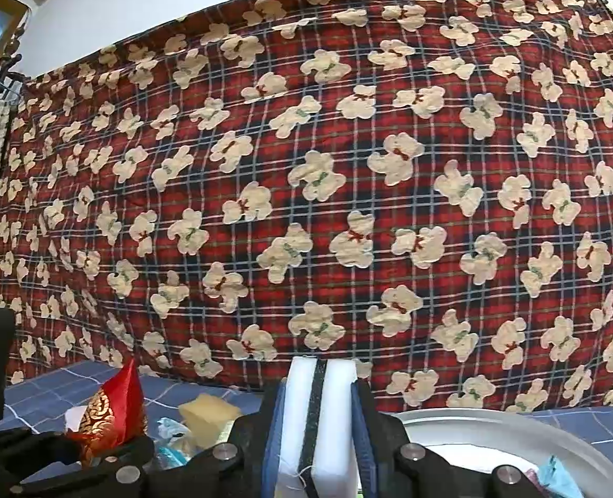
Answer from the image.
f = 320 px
Of point (x=62, y=149) and the pouch seen at (x=112, y=417), which one is farther from the camera? Answer: point (x=62, y=149)
whats closer to the camera the yellow sponge seen at (x=209, y=412) or the white sponge seen at (x=319, y=433) Answer: white sponge
Depth reading at point (x=277, y=444), in millimetres? Answer: 83
What is the distance between the pouch seen at (x=112, y=417) and point (x=114, y=77), measured point to point, in millimetres? Answer: 685
Camera-to-point (x=212, y=332) range, in millimetres? Answer: 474
Work out how far point (x=360, y=417) is from the camera's viewpoint. Measure in millimetres. Answer: 87
Compute the norm of the vector from the white sponge seen at (x=319, y=433) to the yellow sponge seen at (x=209, y=412). Measure in millimetres. Answer: 268
